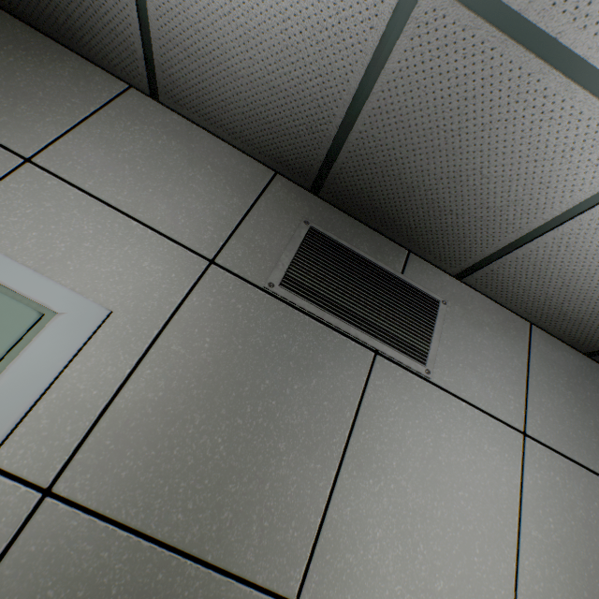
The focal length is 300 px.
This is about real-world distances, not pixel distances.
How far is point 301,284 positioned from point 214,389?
0.64m

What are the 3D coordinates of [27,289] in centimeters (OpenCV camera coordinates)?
(-103, -4, 113)

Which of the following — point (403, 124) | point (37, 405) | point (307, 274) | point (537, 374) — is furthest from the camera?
point (537, 374)

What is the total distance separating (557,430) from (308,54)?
223 cm

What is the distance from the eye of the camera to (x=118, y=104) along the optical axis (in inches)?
62.6

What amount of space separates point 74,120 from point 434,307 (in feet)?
6.91

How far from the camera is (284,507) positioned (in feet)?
3.74

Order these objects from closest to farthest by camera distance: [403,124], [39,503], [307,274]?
1. [39,503]
2. [403,124]
3. [307,274]

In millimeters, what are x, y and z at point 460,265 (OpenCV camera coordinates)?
(925, -197, 1726)

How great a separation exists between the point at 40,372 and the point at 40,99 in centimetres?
135

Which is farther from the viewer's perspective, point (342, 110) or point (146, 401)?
point (342, 110)

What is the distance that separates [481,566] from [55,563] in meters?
1.59

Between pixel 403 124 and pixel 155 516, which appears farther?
pixel 403 124

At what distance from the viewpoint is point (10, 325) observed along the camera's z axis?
42.8 inches

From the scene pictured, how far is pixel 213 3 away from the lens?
1157 millimetres

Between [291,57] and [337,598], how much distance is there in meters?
2.06

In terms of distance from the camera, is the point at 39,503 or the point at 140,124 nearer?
the point at 39,503

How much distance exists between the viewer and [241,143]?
5.41 ft

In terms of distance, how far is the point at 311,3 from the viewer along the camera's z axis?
1.04 m

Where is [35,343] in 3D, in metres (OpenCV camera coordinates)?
(-0.95, 0.16, 1.08)

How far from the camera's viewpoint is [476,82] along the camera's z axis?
103cm

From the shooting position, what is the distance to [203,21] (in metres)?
1.23

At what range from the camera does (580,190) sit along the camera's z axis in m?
1.17
